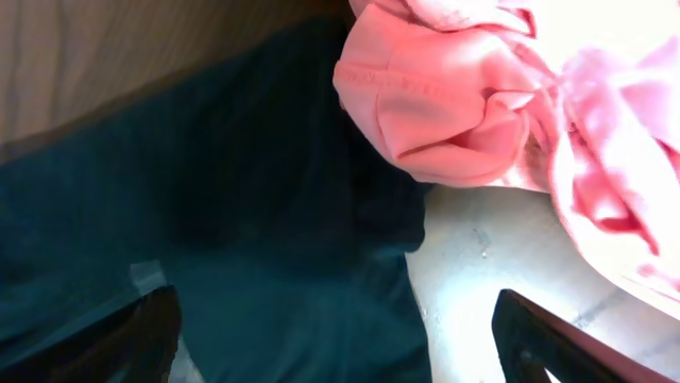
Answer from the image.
(1) Is the distance from the camera to the pink garment located at x=479, y=96 greater than the distance to point x=459, y=257? True or false?
Solution: false
(2) From where this photo was taken, how far away is point x=495, y=214?
Solution: about 5.1 in
(3) Which is farther away in this picture, point x=341, y=94 or point x=177, y=227?
Solution: point x=177, y=227
(4) Find the distance between point x=666, y=205 and the camera.
Solution: about 3.5 in
(5) If I'm looking through this camera, how far away is point x=560, y=188?
Solution: about 3.8 in
